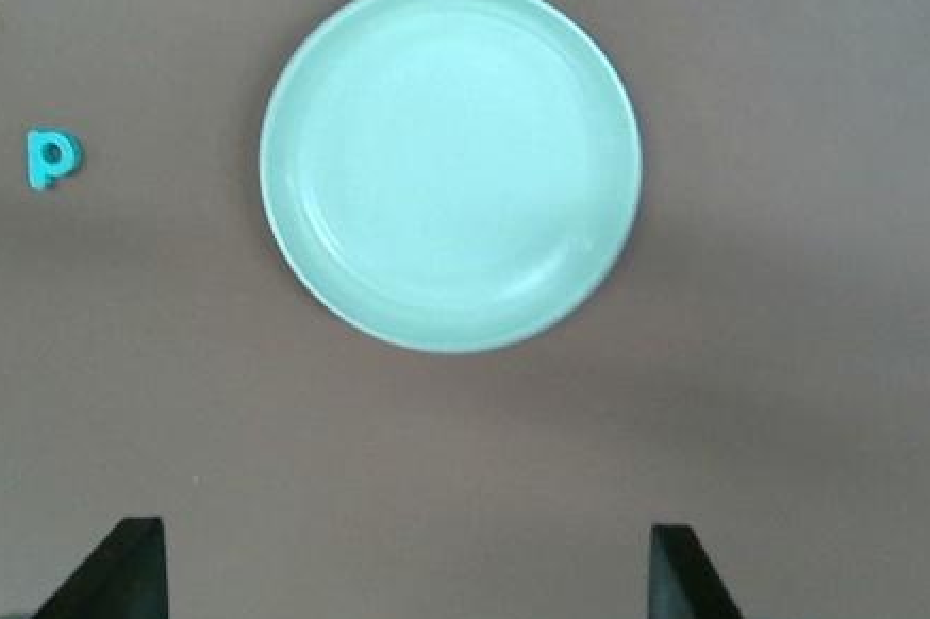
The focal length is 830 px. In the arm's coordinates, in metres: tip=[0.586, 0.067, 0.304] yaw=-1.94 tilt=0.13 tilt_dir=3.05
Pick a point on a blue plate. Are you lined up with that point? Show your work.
Blue plate: at (452, 132)
Spot straight below the gripper: (424, 219)
Error right in the picture ~ 0.015 m
Error up in the picture ~ 0.048 m
Picture right, in the arm's axes = (cos(yaw), sin(yaw)) = (cos(-1.94), sin(-1.94)) = (-0.361, -0.933)
Picture up, in the arm's axes = (-sin(yaw), cos(yaw)) = (0.933, -0.361)
Move = error right * picture right + error up * picture up = 0.015 * (-0.361, -0.933) + 0.048 * (0.933, -0.361) = (0.039, -0.031) m
Target = tip + move = (0.586, 0.067) + (0.039, -0.031) = (0.625, 0.036) m
Length of the move = sqrt(0.039**2 + (-0.031)**2) = 0.050 m
Lined up (within 0.02 m)? 0.050 >= 0.02, so no
